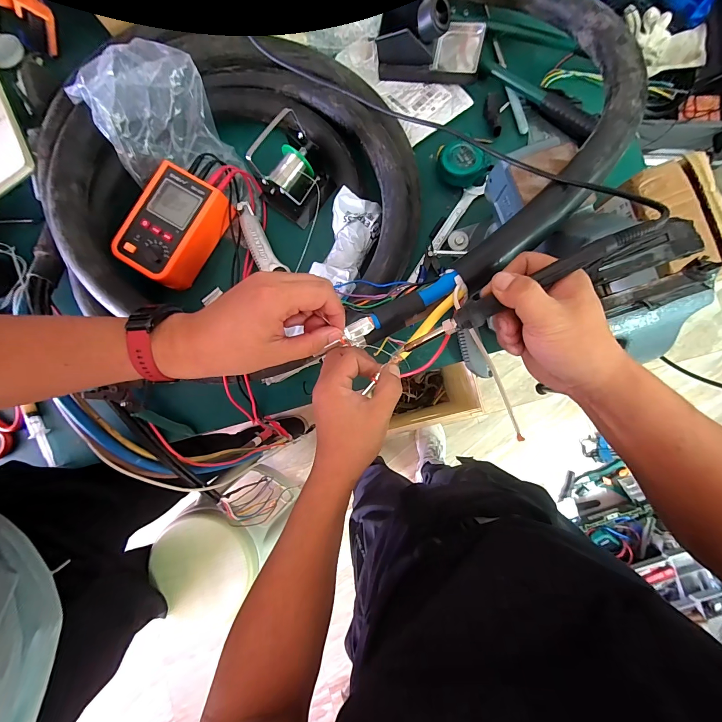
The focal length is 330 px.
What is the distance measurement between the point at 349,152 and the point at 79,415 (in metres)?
0.55

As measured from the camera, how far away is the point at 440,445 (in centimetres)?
123.2

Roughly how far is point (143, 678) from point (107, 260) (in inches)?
77.85

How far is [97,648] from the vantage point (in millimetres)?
505

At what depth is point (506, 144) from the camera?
0.51 m

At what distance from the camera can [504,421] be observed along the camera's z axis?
1303mm

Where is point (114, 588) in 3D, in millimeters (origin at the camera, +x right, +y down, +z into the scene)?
(-411, 380, 553)

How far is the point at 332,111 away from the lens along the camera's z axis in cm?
48.9

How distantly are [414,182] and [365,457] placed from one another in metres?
0.39

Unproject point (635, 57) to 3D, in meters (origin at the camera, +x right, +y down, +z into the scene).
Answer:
(0.315, -0.349, 0.381)

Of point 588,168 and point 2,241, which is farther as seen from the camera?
point 2,241

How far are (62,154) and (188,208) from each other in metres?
0.16

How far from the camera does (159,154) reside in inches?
20.16

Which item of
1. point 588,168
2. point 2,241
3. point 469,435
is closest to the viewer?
point 588,168

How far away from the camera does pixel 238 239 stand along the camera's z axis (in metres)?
0.51

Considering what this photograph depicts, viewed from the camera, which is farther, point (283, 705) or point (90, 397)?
point (90, 397)

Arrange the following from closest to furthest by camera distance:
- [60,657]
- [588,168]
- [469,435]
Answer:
[588,168], [60,657], [469,435]

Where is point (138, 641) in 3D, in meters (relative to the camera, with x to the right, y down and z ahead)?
(-0.993, 1.252, 1.478)

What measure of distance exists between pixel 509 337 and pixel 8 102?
0.79m

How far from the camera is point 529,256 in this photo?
0.27 metres

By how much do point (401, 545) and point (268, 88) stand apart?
0.68m

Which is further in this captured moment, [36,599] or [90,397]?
[90,397]

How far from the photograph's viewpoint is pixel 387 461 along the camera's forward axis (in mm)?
1275
